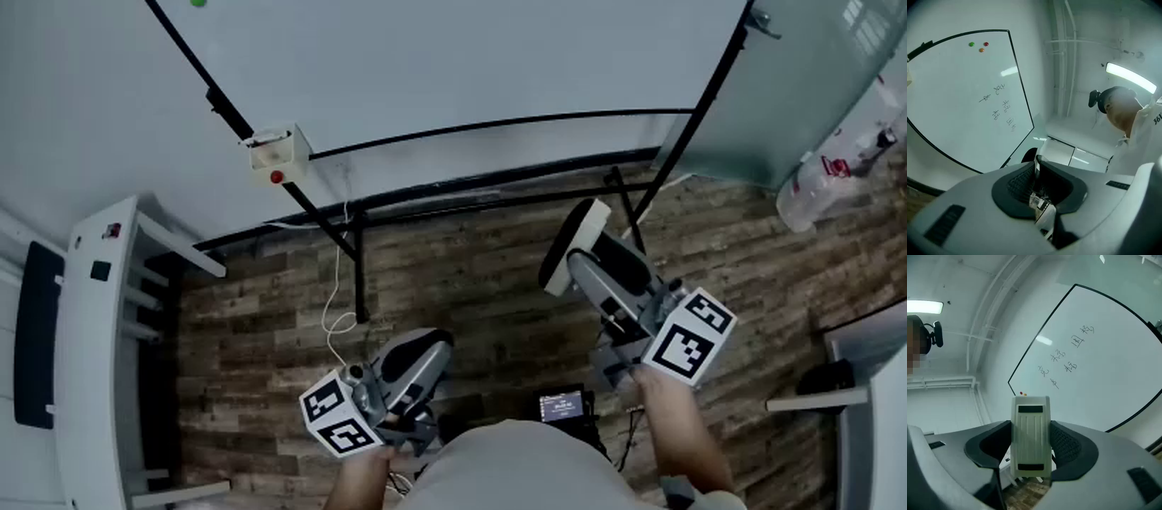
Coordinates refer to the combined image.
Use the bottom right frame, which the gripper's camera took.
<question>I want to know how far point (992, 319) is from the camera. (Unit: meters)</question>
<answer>1.477 m.</answer>
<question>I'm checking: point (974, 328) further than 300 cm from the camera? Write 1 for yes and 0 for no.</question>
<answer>0</answer>
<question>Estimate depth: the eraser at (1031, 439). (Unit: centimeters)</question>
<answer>8.5 cm.</answer>
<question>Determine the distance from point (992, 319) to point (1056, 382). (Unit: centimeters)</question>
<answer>206.0 cm.</answer>
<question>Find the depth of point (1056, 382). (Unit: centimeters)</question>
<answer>58.0 cm.</answer>
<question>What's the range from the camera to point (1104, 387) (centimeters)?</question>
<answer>38.2 cm.</answer>
